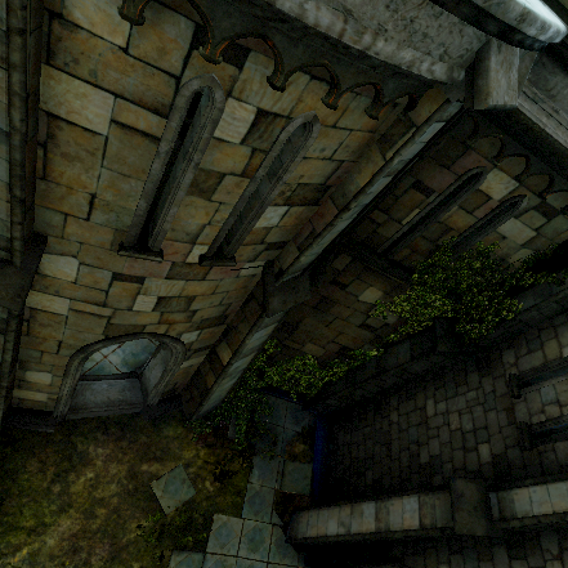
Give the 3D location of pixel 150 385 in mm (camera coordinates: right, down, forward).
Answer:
(-3046, 2351, 9755)

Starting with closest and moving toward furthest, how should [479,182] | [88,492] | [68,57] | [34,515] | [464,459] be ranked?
[68,57] → [479,182] → [464,459] → [34,515] → [88,492]

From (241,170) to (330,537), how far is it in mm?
8301

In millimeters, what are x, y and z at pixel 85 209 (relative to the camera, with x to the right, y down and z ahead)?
(-2163, -820, 4738)

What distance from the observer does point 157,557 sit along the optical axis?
903 centimetres

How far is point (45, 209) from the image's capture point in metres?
4.76

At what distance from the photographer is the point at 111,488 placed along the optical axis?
371 inches

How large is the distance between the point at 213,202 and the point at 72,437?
7.65m

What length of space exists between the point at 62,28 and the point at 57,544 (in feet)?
30.4

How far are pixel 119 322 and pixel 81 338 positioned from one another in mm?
783

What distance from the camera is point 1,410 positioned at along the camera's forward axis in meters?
7.43

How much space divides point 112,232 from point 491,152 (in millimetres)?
5496

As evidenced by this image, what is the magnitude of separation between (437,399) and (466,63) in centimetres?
731

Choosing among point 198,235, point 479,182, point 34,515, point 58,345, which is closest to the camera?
point 198,235

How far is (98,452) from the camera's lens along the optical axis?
973cm

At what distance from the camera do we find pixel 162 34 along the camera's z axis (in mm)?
3175

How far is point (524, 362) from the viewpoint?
298 inches

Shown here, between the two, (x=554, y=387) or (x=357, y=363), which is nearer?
(x=554, y=387)

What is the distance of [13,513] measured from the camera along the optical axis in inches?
330

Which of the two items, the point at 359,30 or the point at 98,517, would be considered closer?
the point at 359,30

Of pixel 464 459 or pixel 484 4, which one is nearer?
pixel 484 4

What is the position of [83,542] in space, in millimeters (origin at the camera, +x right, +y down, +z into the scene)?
(-4054, 5281, 8706)

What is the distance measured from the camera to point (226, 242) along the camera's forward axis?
5749 millimetres
